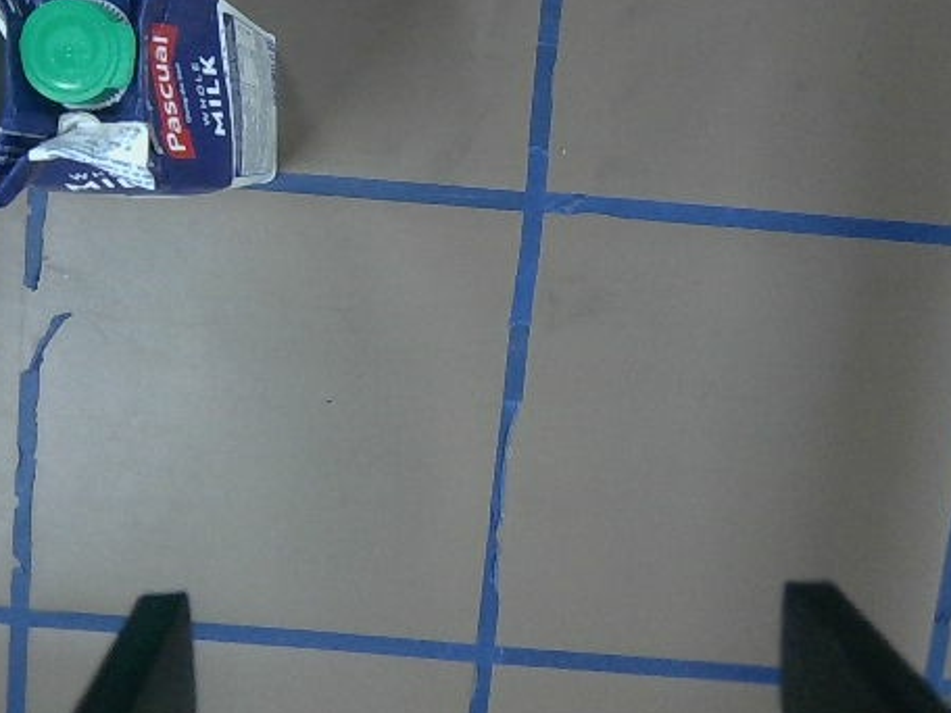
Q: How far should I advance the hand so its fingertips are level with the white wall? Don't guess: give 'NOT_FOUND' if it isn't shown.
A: NOT_FOUND
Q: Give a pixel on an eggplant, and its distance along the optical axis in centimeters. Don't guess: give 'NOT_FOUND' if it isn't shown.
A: NOT_FOUND
